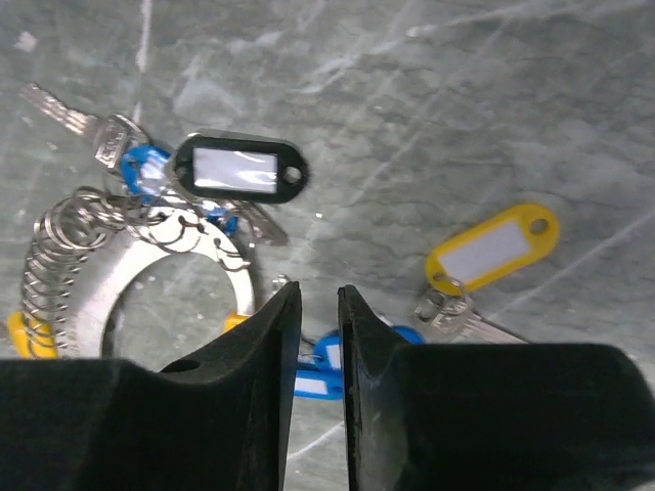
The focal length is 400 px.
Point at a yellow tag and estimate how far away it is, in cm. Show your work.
Pixel: (522, 234)
Edges: (430, 281), (556, 218)
Apparent span = sqrt((556 - 430)^2 + (281 - 218)^2) = 141 px
Actual span: about 4.9 cm
Depth = focal length * actual span / apparent span = 400 * 4.9 / 141 = 13.9 cm
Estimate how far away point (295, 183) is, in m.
0.148
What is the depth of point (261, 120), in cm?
14.2
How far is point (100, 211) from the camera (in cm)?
16.8
